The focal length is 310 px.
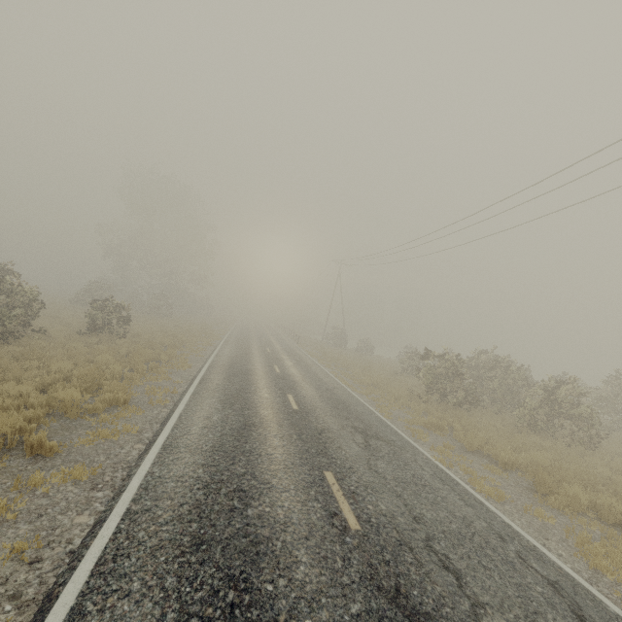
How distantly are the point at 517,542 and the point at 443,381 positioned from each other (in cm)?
1201

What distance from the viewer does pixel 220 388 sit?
38.5 ft

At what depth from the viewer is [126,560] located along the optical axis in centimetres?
380

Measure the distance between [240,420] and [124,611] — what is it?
18.5 ft

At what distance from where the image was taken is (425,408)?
1541 cm

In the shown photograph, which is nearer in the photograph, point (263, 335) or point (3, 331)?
point (3, 331)

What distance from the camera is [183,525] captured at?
450 centimetres

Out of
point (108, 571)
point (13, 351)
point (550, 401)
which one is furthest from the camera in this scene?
point (550, 401)

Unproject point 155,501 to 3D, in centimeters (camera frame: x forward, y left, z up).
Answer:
(493, 246, -302)

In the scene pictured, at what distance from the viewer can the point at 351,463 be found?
24.3 ft

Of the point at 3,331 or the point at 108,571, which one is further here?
the point at 3,331

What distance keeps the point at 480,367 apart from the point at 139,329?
916 inches

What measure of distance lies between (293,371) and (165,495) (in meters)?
12.4

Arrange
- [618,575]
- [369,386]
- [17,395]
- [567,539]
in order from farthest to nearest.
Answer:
[369,386]
[17,395]
[567,539]
[618,575]

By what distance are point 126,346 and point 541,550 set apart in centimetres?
1716

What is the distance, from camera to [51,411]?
7715mm

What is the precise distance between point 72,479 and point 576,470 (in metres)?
13.0

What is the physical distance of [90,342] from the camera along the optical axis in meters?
15.6

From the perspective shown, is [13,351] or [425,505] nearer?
[425,505]

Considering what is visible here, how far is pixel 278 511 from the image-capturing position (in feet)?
16.8

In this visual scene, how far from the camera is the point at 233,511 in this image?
4.95 metres

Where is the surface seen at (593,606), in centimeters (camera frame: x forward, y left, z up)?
(447, -406, -426)

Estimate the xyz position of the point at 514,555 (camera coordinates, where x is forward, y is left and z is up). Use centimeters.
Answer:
(524, -343, -412)
